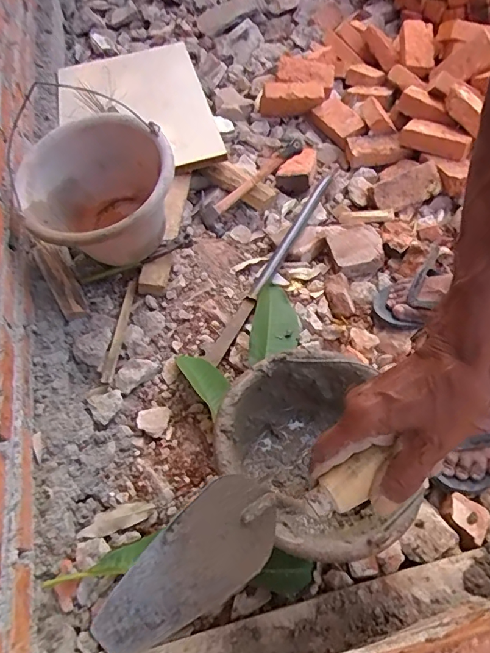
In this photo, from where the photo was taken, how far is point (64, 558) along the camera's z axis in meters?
0.56

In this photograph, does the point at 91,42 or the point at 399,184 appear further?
the point at 91,42

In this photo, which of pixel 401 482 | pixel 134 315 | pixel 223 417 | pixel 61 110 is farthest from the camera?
pixel 61 110

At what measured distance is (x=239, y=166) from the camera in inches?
44.50

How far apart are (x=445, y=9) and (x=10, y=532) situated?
1.64 m

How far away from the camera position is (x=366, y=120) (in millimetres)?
1109

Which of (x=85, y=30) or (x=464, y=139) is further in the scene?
(x=85, y=30)

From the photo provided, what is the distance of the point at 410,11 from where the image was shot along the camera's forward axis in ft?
4.65

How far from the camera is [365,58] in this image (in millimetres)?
1316

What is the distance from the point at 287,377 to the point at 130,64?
1.01 m

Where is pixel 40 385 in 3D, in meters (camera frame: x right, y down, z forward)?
(-0.315, 0.090, 0.698)

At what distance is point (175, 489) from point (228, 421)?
0.576ft

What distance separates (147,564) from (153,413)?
40.2cm

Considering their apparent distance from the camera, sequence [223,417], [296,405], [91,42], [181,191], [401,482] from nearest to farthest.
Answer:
[401,482] < [223,417] < [296,405] < [181,191] < [91,42]

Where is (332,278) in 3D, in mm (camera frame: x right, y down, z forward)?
(171, -94, 882)

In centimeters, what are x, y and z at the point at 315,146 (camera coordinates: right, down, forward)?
(18.1, -46.2, 116.6)

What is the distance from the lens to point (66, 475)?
61.7 centimetres

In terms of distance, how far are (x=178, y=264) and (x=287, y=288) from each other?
0.710ft

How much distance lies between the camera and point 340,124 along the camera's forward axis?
1.14 m

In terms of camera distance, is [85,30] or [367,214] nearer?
[367,214]

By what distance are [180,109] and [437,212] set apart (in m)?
0.68

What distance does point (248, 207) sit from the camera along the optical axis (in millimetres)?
1029

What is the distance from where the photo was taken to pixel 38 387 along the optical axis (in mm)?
695
